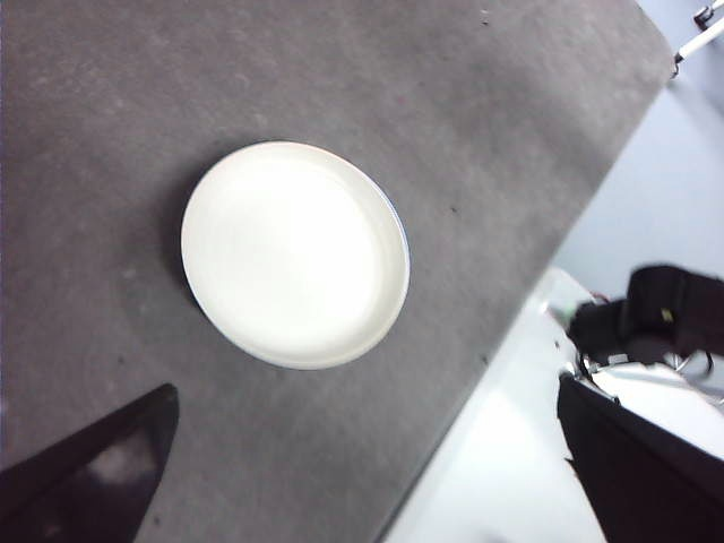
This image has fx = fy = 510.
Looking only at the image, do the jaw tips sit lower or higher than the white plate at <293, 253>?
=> lower
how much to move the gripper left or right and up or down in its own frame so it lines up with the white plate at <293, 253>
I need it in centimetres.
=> 7.1 centimetres left; 7.7 centimetres down
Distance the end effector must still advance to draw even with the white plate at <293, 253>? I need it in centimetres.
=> 33.8 centimetres
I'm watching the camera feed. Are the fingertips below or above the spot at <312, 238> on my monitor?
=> below
